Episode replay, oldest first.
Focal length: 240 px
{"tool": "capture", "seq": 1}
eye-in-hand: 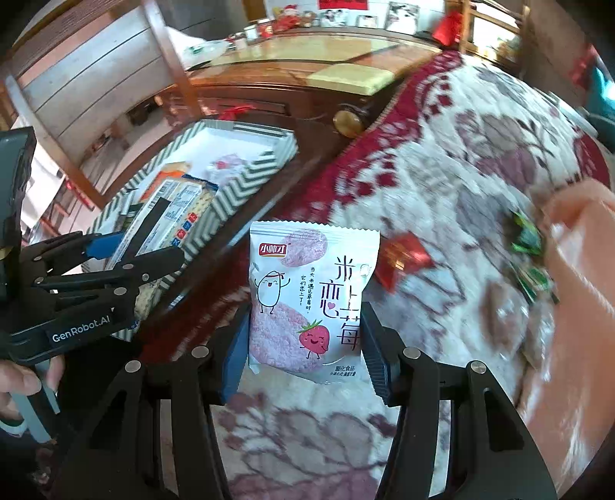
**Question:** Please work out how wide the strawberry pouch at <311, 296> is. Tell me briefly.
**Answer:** The strawberry pouch at <311, 296>: about 0.052 meters.

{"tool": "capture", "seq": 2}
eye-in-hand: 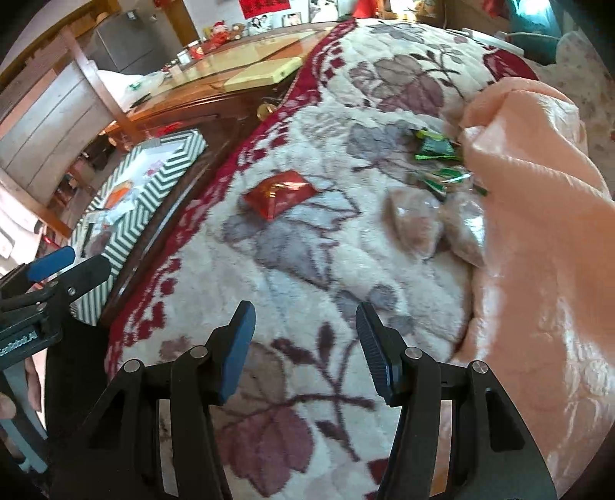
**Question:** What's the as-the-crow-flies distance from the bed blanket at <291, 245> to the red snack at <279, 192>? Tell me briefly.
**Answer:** Approximately 0.054 meters.

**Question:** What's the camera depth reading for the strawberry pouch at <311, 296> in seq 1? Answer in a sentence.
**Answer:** That's 0.107 meters.

